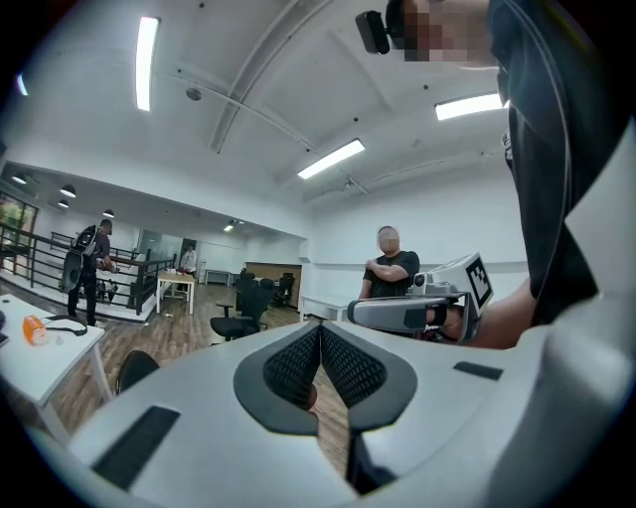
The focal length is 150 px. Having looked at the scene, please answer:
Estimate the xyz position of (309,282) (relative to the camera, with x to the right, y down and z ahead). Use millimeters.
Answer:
(-214, 871, 3930)

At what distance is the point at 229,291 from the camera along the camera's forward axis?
218.61 inches

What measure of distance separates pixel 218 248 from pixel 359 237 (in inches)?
224.78

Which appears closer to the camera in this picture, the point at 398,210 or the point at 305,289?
the point at 398,210

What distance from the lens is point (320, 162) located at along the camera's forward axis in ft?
6.74

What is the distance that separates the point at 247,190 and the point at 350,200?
7.667 ft

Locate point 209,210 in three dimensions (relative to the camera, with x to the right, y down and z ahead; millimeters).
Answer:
(-2017, -728, 2388)

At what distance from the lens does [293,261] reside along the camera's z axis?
4.62 metres

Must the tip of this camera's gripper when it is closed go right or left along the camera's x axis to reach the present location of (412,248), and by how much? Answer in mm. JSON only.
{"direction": "right", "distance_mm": 1676}

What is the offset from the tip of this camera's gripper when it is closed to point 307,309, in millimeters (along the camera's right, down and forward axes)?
(-281, 1574, 3811)

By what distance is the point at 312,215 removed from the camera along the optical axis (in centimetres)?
423.2

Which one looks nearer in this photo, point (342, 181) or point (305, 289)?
point (342, 181)

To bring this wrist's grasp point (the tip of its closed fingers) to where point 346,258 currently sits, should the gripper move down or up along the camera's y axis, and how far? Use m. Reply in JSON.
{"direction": "down", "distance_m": 0.142}

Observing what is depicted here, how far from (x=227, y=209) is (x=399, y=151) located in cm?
332.8

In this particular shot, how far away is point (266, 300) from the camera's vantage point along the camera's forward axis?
6.088 ft

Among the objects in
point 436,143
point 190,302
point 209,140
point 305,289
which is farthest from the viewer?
point 305,289

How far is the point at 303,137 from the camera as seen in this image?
216.0 cm

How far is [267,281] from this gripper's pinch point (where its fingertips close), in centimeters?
220.3

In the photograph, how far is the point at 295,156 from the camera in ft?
8.67

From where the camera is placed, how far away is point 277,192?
11.361 feet

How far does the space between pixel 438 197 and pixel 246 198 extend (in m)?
3.72

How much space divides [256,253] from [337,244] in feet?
13.48

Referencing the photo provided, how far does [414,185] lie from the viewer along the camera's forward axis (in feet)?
8.03

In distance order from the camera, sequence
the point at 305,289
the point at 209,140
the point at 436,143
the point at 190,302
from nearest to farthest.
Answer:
the point at 436,143
the point at 209,140
the point at 190,302
the point at 305,289

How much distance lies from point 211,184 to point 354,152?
102.38 inches

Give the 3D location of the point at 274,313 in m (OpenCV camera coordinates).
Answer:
(-1.161, 1.724, 3.800)

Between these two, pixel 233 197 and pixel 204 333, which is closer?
pixel 204 333
